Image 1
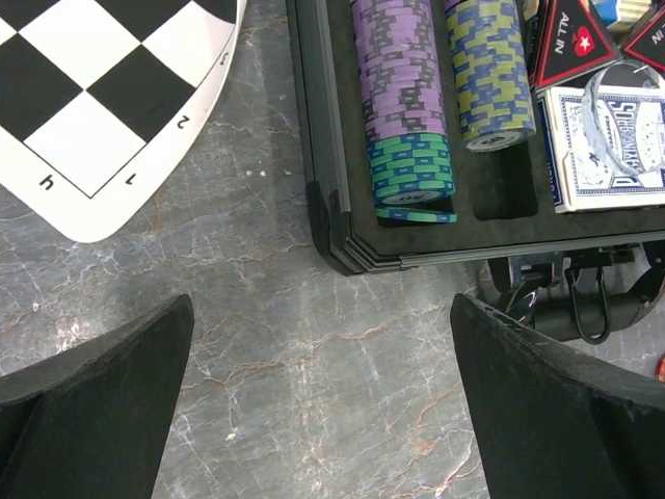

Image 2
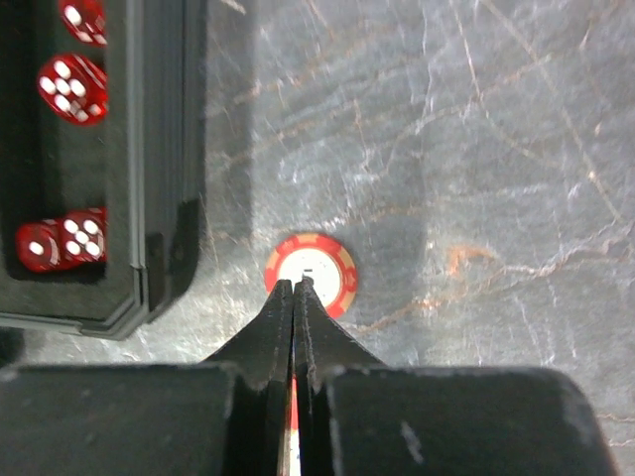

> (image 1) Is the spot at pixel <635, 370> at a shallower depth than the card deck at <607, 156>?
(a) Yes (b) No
b
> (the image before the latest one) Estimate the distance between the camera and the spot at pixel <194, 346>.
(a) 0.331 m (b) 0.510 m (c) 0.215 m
c
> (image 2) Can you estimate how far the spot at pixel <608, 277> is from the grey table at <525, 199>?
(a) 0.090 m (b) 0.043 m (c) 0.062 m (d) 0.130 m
b
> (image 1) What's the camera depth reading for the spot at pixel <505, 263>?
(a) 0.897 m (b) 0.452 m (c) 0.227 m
c
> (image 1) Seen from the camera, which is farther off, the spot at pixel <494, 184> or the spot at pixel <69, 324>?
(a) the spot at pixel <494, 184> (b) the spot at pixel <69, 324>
a
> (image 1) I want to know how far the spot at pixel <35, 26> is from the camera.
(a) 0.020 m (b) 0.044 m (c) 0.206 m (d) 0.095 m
c
